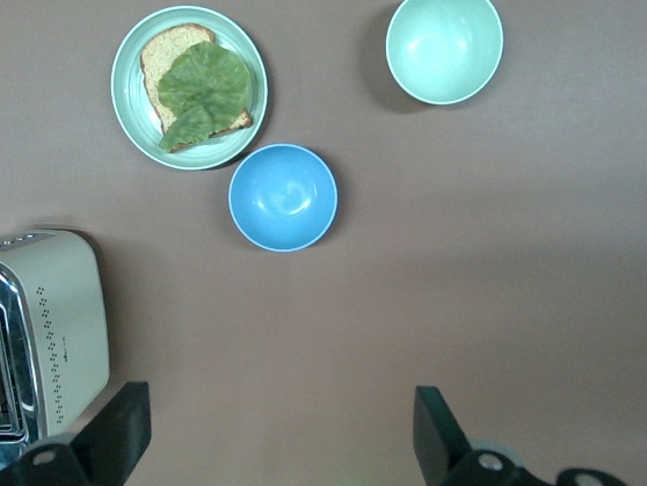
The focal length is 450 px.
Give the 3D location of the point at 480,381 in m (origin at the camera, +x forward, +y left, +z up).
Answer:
(0.660, -0.229, -0.201)

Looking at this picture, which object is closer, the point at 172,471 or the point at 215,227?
the point at 215,227

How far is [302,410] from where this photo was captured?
672 mm

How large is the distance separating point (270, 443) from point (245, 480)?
78mm

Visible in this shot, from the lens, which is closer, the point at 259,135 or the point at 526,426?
the point at 259,135

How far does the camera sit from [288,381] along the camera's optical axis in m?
0.66

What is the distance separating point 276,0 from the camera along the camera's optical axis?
560 mm

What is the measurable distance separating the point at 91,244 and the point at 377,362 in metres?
0.44

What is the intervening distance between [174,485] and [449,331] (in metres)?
0.49

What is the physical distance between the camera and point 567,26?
56.5 centimetres

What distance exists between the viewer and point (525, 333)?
64.5 centimetres

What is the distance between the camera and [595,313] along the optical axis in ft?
2.09

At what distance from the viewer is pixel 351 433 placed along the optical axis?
26.72 inches

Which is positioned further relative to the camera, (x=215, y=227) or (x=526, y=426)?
(x=526, y=426)

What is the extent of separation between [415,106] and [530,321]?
1.122 ft

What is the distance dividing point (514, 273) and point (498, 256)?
33 mm

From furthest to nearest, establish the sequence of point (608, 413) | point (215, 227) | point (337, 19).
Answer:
point (608, 413)
point (215, 227)
point (337, 19)

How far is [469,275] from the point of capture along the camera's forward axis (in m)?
0.63

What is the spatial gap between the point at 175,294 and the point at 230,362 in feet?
0.42

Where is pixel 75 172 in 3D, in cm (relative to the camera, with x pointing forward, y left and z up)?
(60.3, 34.0, 9.7)

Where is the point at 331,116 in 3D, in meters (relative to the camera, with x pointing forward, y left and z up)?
(0.590, -0.010, 0.166)

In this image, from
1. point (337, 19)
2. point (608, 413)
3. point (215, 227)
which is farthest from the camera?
point (608, 413)

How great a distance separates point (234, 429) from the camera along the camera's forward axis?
679mm
